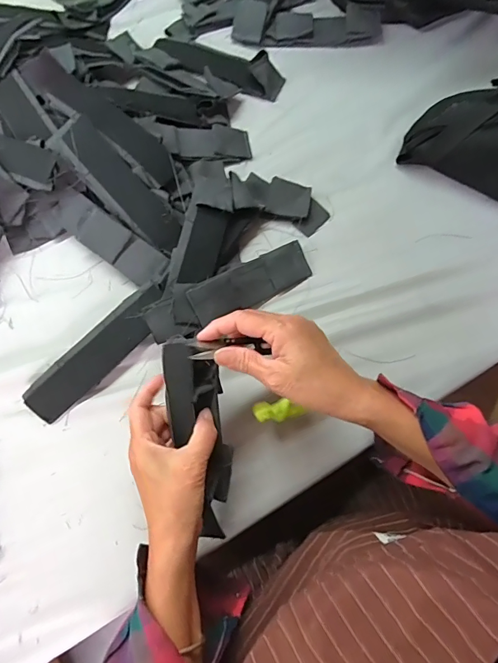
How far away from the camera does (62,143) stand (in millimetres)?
473

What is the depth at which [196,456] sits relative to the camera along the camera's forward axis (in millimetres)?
335

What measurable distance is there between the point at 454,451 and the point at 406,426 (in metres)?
0.04

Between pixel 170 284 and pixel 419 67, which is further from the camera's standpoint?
pixel 419 67

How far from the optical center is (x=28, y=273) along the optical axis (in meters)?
0.50

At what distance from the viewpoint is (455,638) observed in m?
0.19

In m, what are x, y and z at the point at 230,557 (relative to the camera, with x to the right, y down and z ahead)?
(-0.021, 0.248, 0.453)

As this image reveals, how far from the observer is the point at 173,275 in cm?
45.1

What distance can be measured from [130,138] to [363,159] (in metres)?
0.29

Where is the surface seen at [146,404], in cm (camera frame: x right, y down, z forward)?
(-9.4, 6.7, 37.6)

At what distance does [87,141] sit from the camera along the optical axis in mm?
469

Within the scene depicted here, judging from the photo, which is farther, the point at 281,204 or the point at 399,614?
the point at 281,204

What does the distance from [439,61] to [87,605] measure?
0.80 meters

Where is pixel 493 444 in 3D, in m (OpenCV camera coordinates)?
(0.186, 0.086, 0.314)

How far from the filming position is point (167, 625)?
0.29 m

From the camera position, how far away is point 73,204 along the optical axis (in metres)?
0.49

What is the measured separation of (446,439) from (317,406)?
10.1 centimetres

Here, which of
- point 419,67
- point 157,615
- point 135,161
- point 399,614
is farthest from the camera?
point 419,67

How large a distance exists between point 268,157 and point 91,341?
32.5cm

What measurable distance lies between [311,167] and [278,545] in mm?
468

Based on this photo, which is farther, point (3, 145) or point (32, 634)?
point (3, 145)

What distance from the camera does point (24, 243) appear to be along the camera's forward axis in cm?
50.9

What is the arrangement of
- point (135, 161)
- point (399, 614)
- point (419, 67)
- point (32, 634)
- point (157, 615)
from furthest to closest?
point (419, 67) > point (135, 161) > point (32, 634) > point (157, 615) > point (399, 614)
